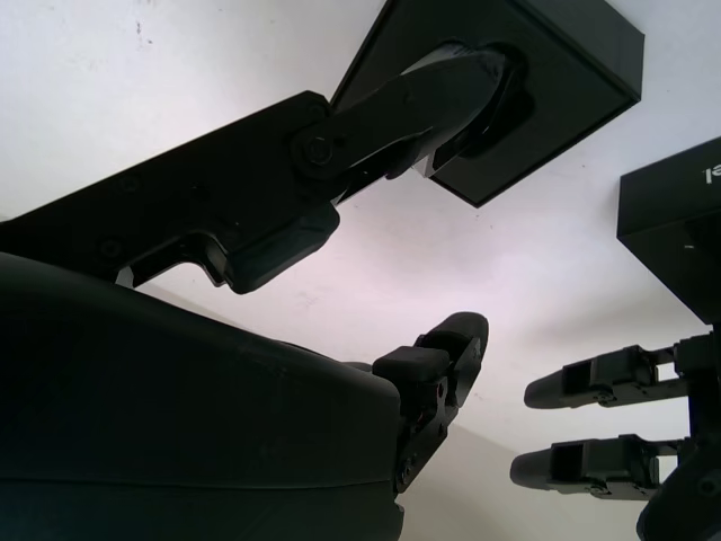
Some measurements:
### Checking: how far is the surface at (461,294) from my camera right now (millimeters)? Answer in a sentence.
Looking through the camera, the surface at (461,294) is about 366 millimeters away.

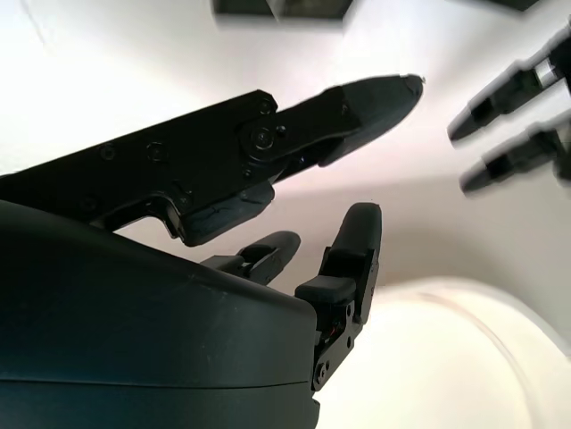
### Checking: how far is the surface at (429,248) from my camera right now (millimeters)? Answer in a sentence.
Looking through the camera, the surface at (429,248) is about 968 millimeters away.

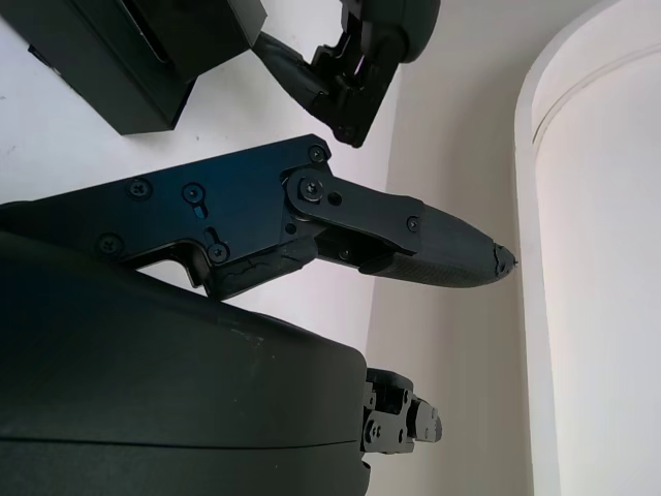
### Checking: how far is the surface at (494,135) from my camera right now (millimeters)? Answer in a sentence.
Looking through the camera, the surface at (494,135) is about 962 millimeters away.

